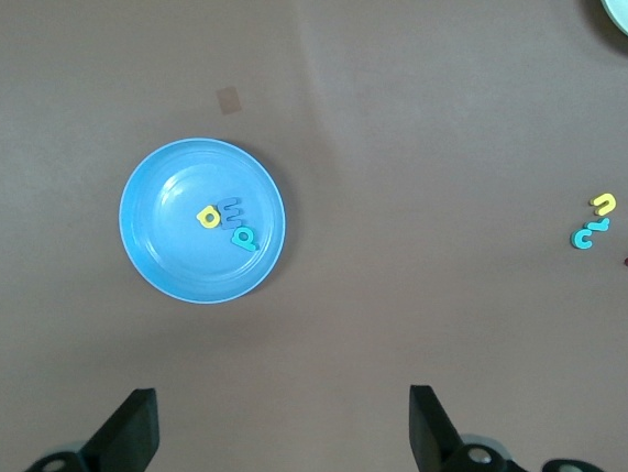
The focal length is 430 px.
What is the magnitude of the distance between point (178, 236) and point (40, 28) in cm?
29.0

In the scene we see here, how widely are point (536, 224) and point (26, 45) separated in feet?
2.136

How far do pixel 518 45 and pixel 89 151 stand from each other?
52.8 cm

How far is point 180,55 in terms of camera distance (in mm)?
497

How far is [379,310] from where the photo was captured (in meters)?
0.548

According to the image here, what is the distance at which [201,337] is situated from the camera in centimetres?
55.4

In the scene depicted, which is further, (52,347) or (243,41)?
(52,347)

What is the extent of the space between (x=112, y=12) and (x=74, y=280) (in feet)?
1.079

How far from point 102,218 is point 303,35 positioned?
330 millimetres

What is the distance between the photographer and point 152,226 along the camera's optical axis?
1.714 feet

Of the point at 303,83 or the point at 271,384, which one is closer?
the point at 303,83

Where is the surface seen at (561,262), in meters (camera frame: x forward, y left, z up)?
(0.537, -0.313, -0.033)

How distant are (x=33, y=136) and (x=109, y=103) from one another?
10.4 cm

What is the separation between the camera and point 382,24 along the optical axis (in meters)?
0.491

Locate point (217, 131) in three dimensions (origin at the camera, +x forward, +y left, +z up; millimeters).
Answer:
(511, 116, 126)

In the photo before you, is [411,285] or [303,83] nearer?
[303,83]

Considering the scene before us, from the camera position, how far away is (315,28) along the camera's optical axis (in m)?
0.492

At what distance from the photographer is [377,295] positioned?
544 mm

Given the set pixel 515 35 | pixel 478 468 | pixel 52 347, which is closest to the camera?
pixel 478 468

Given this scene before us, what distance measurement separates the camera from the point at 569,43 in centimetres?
49.4

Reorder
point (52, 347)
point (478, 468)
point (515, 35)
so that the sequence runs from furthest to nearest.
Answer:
1. point (52, 347)
2. point (515, 35)
3. point (478, 468)

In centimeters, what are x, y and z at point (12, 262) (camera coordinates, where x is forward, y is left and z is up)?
(53.8, 38.5, -3.4)

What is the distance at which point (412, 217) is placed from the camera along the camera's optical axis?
20.78 inches
